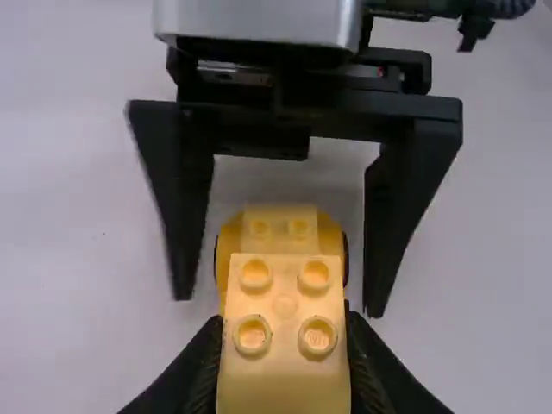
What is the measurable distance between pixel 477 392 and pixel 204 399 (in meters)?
0.129

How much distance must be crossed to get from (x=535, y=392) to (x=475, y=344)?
0.087 feet

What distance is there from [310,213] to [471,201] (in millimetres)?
120

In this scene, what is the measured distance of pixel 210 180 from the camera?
0.168m

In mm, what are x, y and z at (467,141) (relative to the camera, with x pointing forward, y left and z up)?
(225, -124, 47)

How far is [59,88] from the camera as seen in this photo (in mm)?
262

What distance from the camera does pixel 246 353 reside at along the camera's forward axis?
3.20 inches

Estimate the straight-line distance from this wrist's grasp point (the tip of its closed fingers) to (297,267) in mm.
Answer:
19

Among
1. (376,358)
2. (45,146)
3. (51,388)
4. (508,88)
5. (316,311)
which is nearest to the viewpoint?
(376,358)

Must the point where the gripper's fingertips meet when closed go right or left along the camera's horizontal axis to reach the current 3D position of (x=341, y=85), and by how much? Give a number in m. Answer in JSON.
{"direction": "right", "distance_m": 0.020}

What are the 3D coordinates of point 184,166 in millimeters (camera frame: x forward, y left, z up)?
(126, 37, 16)

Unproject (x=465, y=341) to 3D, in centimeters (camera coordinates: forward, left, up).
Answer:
(15.3, -8.3, -6.0)

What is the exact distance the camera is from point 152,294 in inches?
6.59

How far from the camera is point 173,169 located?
4.89 inches

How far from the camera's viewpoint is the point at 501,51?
0.285 metres

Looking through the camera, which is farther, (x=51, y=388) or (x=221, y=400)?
(x=51, y=388)

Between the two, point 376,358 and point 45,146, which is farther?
point 45,146

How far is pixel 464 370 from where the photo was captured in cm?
14.6

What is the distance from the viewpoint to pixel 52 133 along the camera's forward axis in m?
0.234

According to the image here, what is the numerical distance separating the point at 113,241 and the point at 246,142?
0.306ft

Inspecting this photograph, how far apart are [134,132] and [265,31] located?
0.069 meters

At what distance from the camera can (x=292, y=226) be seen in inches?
5.04

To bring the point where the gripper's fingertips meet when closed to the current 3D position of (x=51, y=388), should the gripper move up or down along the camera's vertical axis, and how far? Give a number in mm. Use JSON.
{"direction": "down", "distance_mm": 42}

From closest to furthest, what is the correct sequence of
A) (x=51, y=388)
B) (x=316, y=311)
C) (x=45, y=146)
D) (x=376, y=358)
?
(x=376, y=358) < (x=316, y=311) < (x=51, y=388) < (x=45, y=146)

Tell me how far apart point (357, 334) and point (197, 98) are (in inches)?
3.97

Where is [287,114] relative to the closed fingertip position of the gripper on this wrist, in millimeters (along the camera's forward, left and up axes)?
(28, -1, 69)

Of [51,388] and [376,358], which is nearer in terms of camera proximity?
[376,358]
